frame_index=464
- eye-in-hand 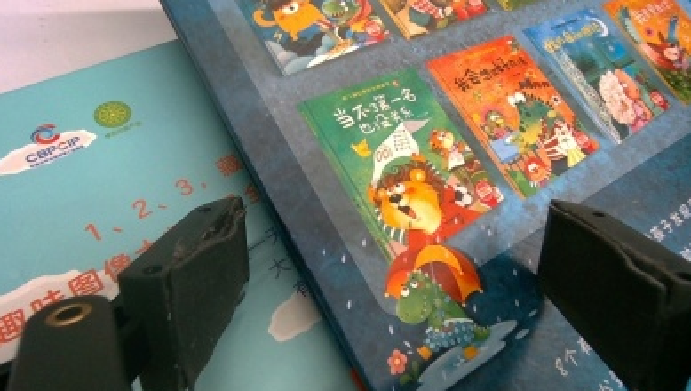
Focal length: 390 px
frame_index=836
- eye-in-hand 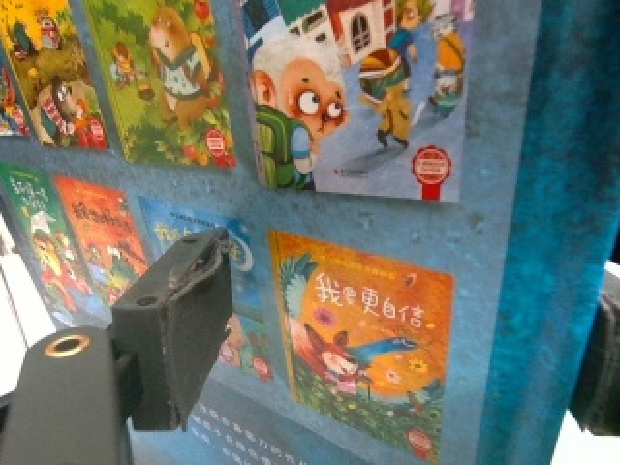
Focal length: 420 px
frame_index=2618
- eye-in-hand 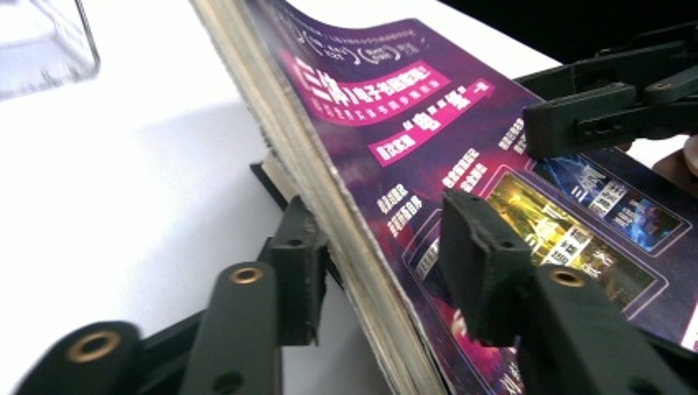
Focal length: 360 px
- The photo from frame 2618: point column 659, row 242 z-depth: 16 cm
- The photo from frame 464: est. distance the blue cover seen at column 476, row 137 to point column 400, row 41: 5 cm
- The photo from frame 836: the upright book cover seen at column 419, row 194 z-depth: 7 cm
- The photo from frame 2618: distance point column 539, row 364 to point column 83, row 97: 24 cm
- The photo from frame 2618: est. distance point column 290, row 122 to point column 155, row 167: 13 cm
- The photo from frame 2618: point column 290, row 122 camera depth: 9 cm
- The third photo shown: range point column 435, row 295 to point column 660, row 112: 15 cm
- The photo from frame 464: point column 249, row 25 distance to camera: 13 cm
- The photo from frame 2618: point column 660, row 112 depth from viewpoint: 17 cm
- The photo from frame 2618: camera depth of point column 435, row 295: 12 cm
